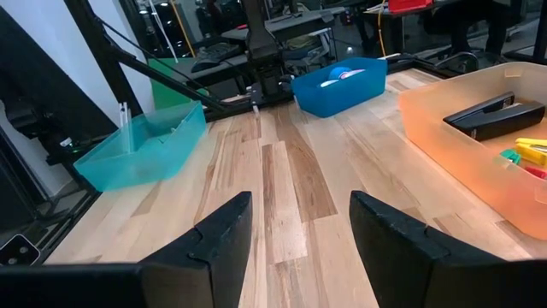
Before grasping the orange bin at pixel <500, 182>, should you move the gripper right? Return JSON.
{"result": true}
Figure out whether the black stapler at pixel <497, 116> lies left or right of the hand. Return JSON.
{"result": "right"}
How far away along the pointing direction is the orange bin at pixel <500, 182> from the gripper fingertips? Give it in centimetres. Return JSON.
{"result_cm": 12.7}
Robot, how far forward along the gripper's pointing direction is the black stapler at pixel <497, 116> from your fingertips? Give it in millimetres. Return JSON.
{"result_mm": 263}
